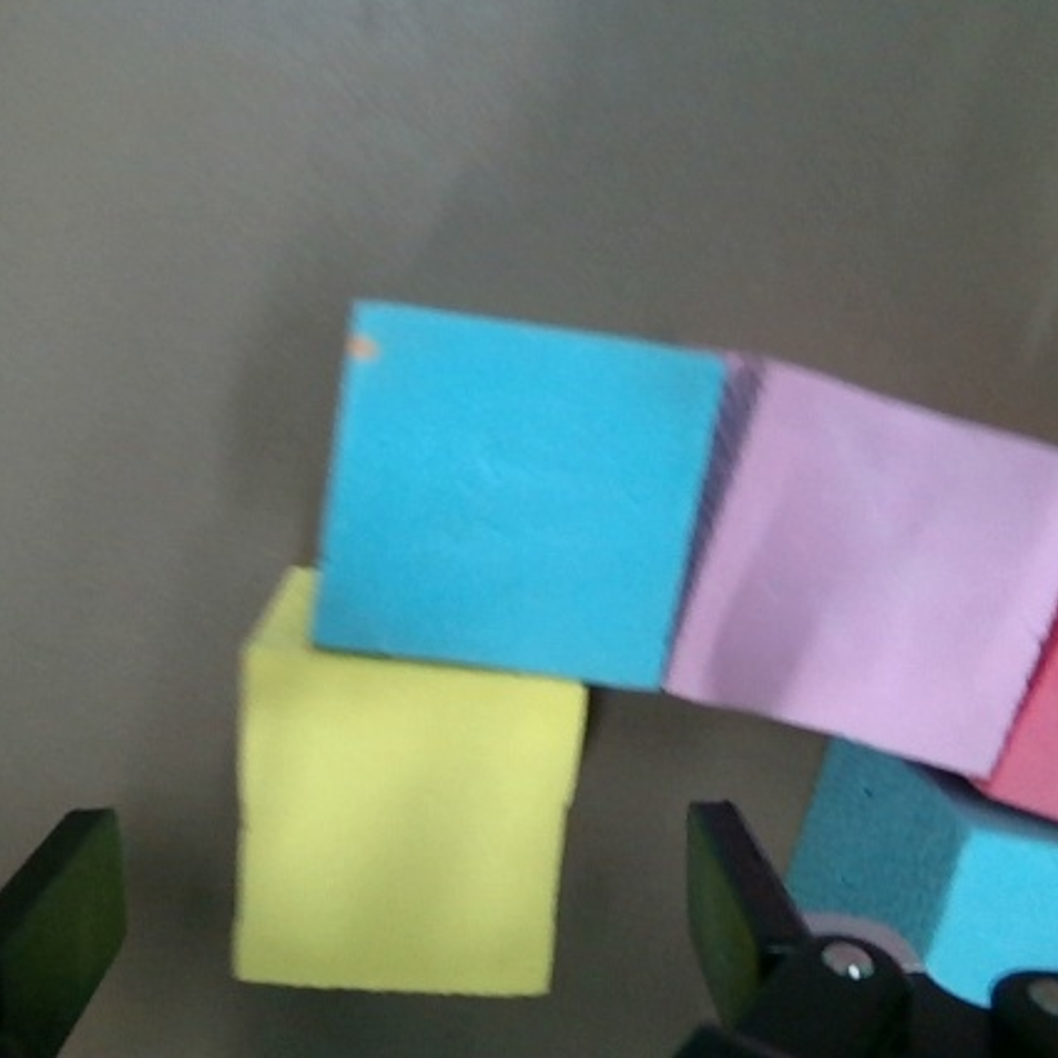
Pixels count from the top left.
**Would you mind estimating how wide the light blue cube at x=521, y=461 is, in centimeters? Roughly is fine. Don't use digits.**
six centimetres

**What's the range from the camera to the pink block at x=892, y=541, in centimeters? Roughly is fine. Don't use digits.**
sixteen centimetres

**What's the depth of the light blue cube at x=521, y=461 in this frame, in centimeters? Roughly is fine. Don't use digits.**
sixteen centimetres

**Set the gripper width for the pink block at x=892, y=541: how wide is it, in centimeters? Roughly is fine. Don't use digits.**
six centimetres

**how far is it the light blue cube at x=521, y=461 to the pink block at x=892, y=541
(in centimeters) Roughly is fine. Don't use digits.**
six centimetres

